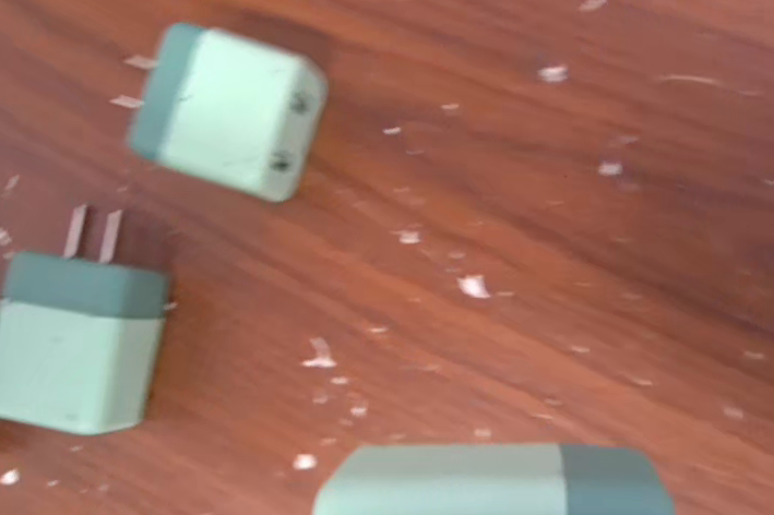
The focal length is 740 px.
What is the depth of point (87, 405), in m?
0.223
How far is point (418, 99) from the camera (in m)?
0.252
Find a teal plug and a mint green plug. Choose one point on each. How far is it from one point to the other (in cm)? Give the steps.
Teal plug: at (79, 316), depth ≈ 22.8 cm
Mint green plug: at (231, 98), depth ≈ 23.4 cm
Offset in the image plane ≈ 7.9 cm
Depth offset = 23.4 - 22.8 = 0.6 cm
Distance = sqrt(offset in the image plane^2 + depth offset^2) = sqrt(7.9^2 + 0.6^2) = 7.9 cm
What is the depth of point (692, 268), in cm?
22.4
